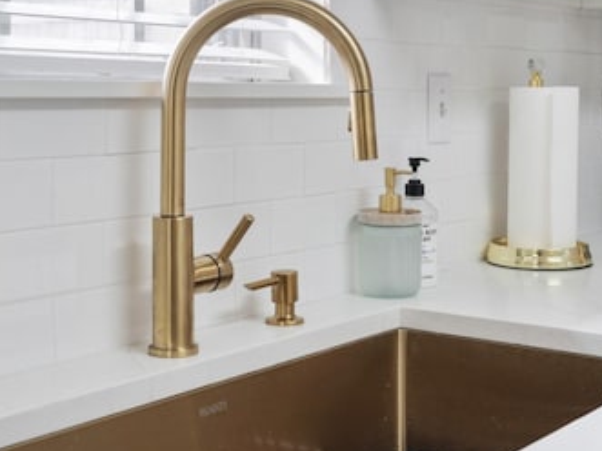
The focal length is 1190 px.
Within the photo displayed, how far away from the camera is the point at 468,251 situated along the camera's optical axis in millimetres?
2130

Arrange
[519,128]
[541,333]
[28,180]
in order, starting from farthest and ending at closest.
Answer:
[519,128]
[541,333]
[28,180]

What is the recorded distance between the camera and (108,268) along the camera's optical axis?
1444mm

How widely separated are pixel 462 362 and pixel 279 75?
510mm

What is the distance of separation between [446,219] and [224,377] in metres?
0.75

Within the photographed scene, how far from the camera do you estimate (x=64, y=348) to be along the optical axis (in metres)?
1.39

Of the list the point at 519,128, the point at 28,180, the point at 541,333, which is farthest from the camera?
the point at 519,128

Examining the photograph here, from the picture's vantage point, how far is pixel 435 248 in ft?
6.09

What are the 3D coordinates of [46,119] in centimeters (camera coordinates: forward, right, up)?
(135, -29, 12)

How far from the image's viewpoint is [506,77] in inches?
86.4

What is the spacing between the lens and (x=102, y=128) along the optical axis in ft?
4.66

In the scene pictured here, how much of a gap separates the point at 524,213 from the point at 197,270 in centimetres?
82

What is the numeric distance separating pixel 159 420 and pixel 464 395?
19.1 inches

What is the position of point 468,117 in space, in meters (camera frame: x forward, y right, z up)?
(2.10, 0.30, 0.19)

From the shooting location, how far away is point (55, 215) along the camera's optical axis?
1.37 metres

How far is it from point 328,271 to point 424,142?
333mm

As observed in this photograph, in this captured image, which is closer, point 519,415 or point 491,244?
point 519,415

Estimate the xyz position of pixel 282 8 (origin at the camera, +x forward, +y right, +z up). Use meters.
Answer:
(1.46, -0.02, 0.27)

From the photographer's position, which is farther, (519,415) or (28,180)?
(519,415)

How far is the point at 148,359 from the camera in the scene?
1405 mm

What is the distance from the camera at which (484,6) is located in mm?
2109

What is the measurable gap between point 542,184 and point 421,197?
0.34m

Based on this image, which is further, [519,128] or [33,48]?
[519,128]
